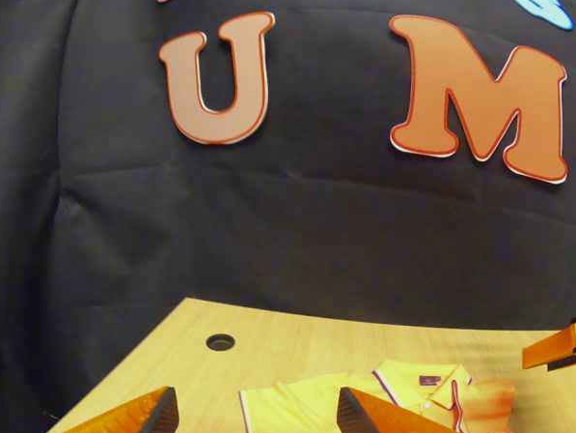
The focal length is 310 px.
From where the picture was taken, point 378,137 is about 52.9 cm away.
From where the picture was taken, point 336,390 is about 39.2 cm away.
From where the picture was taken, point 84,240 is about 65.7 cm away.
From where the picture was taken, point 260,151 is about 59.1 cm away.
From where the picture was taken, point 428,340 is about 53.5 cm away.
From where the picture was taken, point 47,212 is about 59.6 cm away.
